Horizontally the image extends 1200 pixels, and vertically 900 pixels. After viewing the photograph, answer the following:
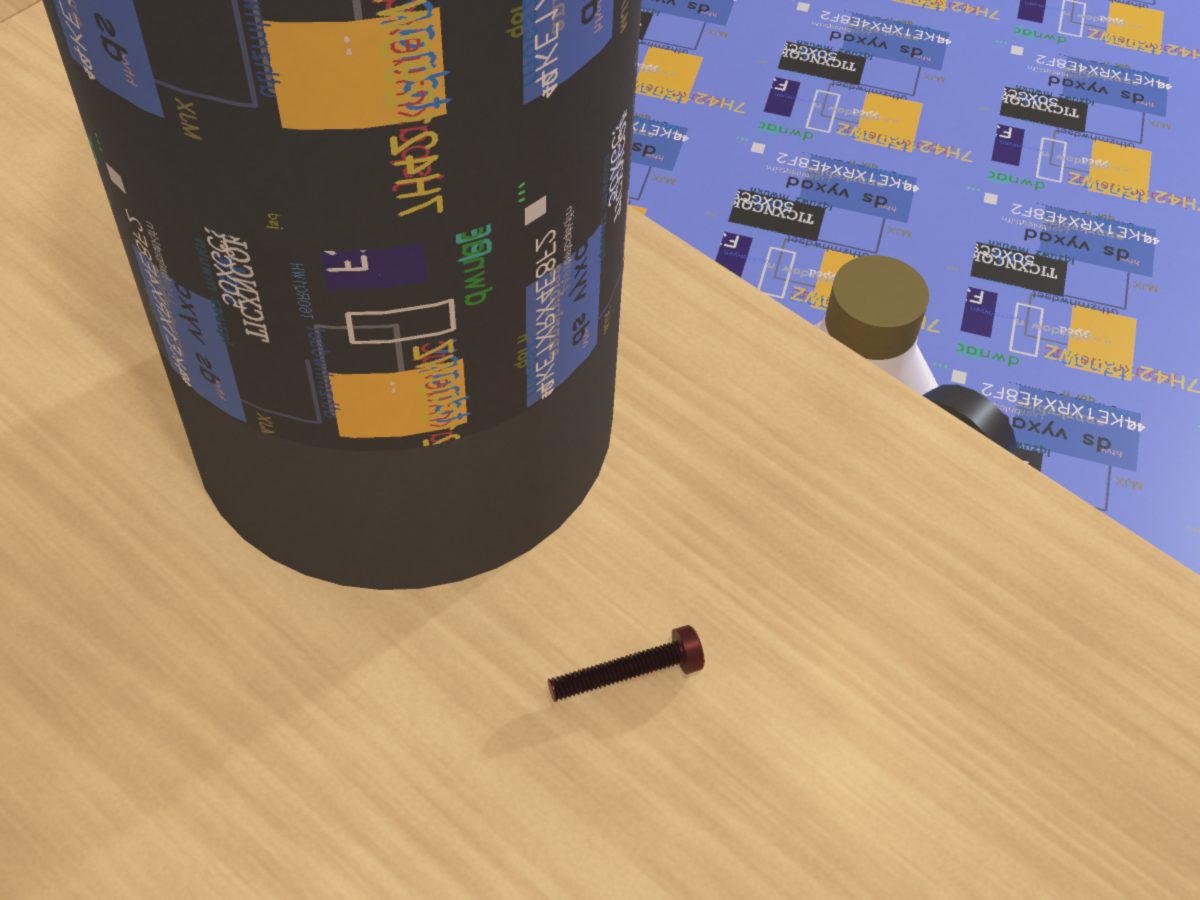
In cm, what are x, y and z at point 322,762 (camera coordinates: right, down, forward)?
(-4.3, 4.8, 22.7)

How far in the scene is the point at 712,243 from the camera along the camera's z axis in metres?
0.90

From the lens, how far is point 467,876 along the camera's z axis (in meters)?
0.22

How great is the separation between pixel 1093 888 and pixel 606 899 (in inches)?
2.87

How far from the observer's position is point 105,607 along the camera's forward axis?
9.52 inches

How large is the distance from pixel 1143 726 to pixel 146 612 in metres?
0.16

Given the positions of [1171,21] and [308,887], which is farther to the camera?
[1171,21]

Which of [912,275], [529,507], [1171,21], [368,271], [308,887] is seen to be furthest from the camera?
[1171,21]

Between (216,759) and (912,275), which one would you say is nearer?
(216,759)

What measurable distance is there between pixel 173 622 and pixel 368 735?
3.9 cm

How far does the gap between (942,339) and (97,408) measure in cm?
66.0

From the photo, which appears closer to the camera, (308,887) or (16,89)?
(308,887)

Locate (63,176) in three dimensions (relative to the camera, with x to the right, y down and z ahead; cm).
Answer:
(-10.9, -5.6, 29.9)

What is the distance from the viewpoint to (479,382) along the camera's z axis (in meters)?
0.21

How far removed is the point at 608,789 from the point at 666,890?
0.70 inches

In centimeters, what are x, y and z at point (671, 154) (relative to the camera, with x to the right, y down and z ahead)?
(4.6, -18.9, 93.9)

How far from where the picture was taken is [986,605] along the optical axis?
0.25 metres

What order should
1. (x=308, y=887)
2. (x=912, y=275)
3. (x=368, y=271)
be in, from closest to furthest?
(x=368, y=271) → (x=308, y=887) → (x=912, y=275)

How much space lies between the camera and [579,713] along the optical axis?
234mm

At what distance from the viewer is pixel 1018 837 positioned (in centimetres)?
22.4

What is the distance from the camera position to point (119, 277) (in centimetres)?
28.4

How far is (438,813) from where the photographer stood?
0.732ft

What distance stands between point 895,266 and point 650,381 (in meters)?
0.21
